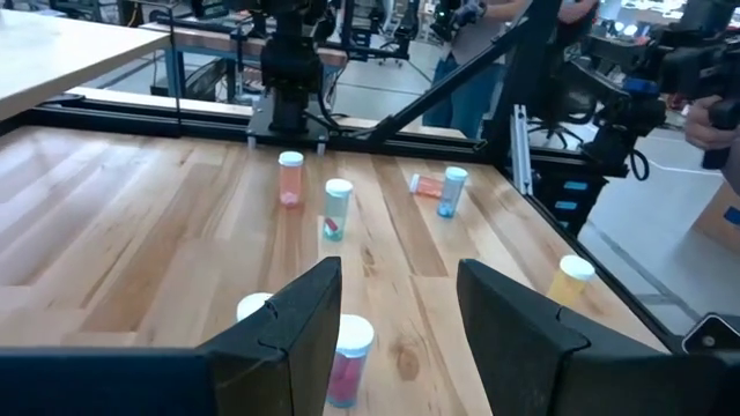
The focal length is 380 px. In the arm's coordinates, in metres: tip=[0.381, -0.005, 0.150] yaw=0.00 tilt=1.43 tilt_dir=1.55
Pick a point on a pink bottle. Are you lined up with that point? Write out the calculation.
Pink bottle: pixel (291, 157)
Going straight down, the gripper lands: below the image
Gap right in the image ≈ -0.089 m
Gap up in the image ≈ 0.311 m
Image right, in the arm's axes = (cos(yaw), sin(yaw)) = (cos(0.00), sin(0.00)) = (1.000, 0.000)
Image up, in the arm's axes = (-sin(yaw), cos(yaw)) = (0.000, 1.000)
Move = gap right × image right + gap up × image up = -0.089 × (1.000, 0.000) + 0.311 × (0.000, 1.000) = (-0.089, 0.311) m
Goal = tip + move = (0.381, -0.005) + (-0.089, 0.311) = (0.292, 0.306) m
Length of the move = √((-0.089)² + 0.311²) = 0.323 m
Lined up (within 0.02 m)? 0.323 ≥ 0.02, so no
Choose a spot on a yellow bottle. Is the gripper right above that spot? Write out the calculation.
Yellow bottle: pixel (576, 272)
Going straight down, the gripper lands: below the image
Gap right in the image ≈ 0.180 m
Gap up in the image ≈ 0.168 m
Image right, in the arm's axes = (cos(yaw), sin(yaw)) = (cos(0.00), sin(0.00)) = (1.000, 0.000)
Image up, in the arm's axes = (-sin(yaw), cos(yaw)) = (0.000, 1.000)
Move = gap right × image right + gap up × image up = 0.180 × (1.000, 0.000) + 0.168 × (0.000, 1.000) = (0.180, 0.168) m
Goal = tip + move = (0.381, -0.005) + (0.180, 0.168) = (0.561, 0.163) m
Length of the move = √(0.180² + 0.168²) = 0.246 m
Lined up (within 0.02 m)? 0.246 ≥ 0.02, so no
